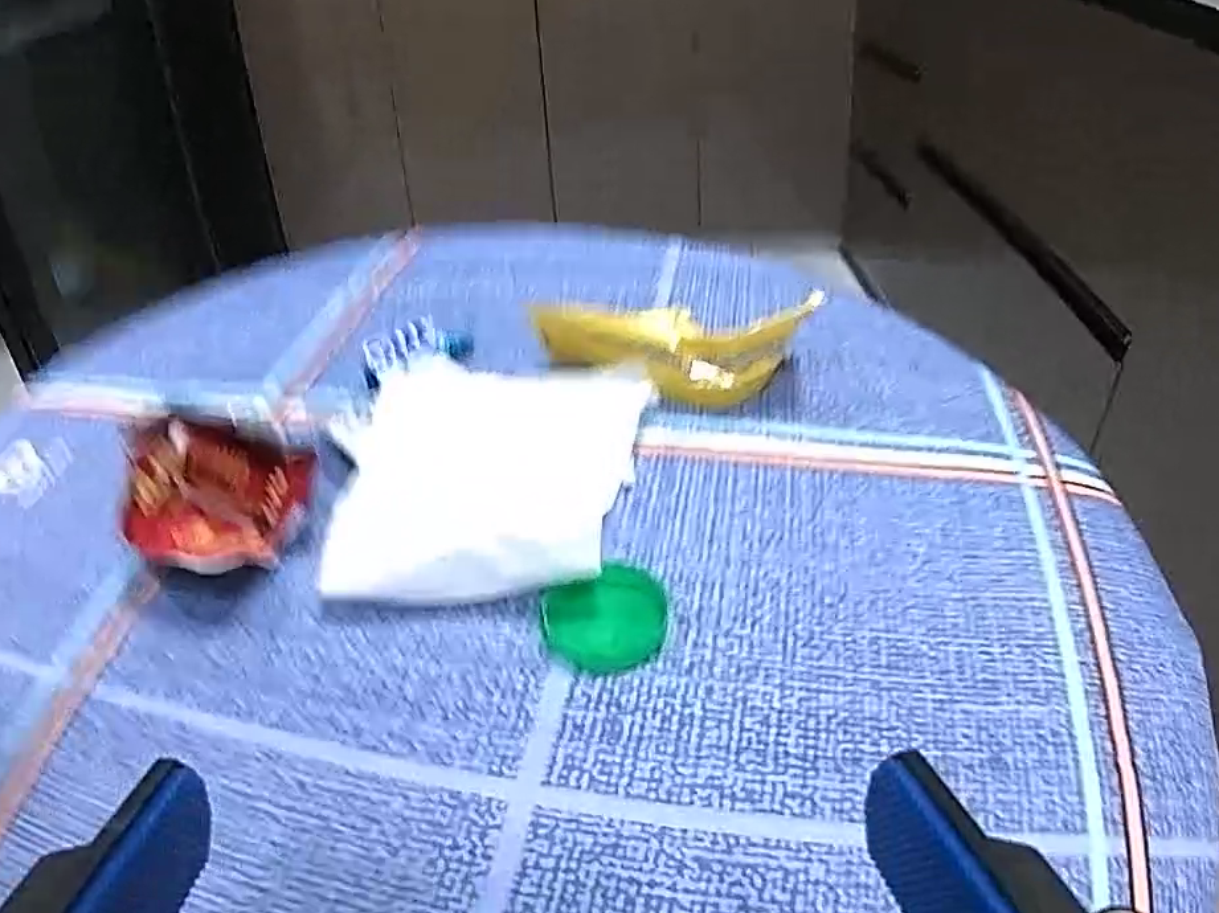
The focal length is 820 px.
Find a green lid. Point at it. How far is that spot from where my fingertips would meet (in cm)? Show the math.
Where the fingertips would meet: at (549, 755), depth ≈ 12.9 cm
Green lid: at (606, 618), depth ≈ 24.0 cm
Forward = object depth - fingertip depth = 24.0 - 12.9 = 11.1 cm
Right of the fingertips ≈ 1.8 cm
Down from the fingertips ≈ -1.0 cm
Total distance = √(forward² + right² + down²) = √(11.1² + 1.8² + (-1.0)²) = 11.3 cm
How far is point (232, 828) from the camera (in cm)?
19.8
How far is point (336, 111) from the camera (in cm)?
149.5
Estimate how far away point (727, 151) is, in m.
1.515
